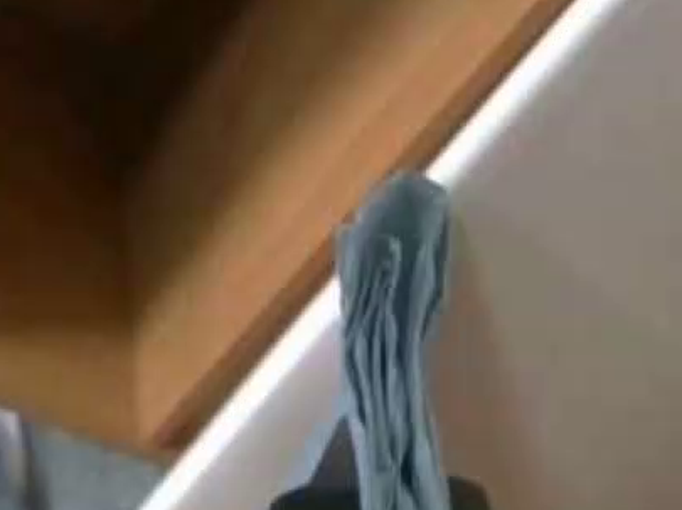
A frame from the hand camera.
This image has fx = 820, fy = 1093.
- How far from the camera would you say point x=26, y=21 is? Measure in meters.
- approximately 0.708 m
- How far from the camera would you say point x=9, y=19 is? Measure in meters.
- approximately 0.693 m
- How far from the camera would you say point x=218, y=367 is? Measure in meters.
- approximately 0.540 m
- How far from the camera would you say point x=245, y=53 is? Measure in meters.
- approximately 0.595 m
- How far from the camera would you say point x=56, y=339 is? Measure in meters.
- approximately 0.551 m
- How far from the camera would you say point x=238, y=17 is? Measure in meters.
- approximately 0.611 m
